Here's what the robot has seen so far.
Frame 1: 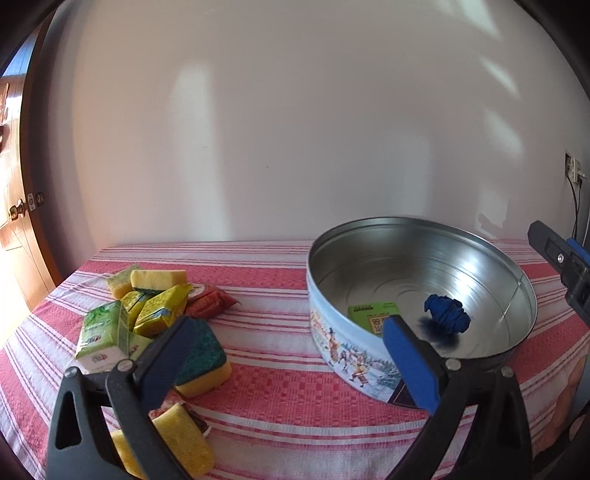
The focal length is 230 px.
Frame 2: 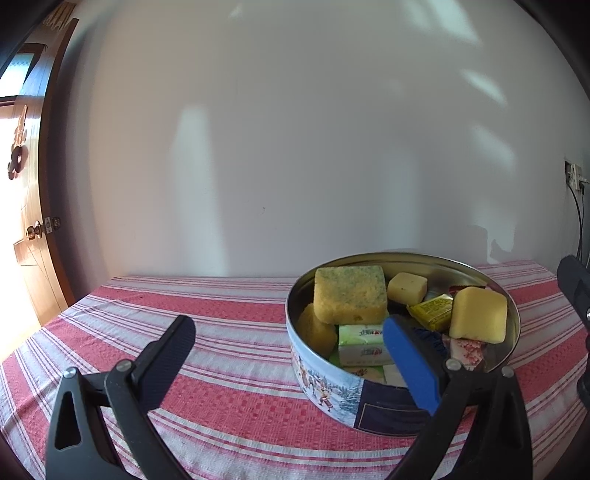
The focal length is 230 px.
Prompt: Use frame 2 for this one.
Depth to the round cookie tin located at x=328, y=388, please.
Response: Approx. 0.134 meters.

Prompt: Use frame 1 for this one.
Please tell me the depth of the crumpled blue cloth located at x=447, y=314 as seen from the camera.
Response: Approx. 0.169 meters.

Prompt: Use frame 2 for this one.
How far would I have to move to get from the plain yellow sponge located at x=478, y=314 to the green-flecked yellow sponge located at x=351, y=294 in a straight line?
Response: Approx. 0.134 meters.

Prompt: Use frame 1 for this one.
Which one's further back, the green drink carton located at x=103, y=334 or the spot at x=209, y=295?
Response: The spot at x=209, y=295.

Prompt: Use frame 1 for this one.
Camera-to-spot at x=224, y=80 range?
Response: Approx. 0.288 meters.

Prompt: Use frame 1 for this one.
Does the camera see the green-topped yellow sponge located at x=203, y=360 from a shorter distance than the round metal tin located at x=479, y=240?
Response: Yes.

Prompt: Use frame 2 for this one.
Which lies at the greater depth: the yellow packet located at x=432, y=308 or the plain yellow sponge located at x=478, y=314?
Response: The yellow packet.

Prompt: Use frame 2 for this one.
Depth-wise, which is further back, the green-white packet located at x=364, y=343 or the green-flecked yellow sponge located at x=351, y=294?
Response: The green-flecked yellow sponge.

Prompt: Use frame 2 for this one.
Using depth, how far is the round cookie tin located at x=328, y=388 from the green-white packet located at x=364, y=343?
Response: Approx. 0.043 meters.

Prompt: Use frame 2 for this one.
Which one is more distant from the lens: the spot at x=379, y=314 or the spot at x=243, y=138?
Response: The spot at x=243, y=138.

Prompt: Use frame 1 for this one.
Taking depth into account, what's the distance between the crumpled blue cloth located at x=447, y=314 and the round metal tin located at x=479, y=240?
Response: Approx. 0.147 meters.

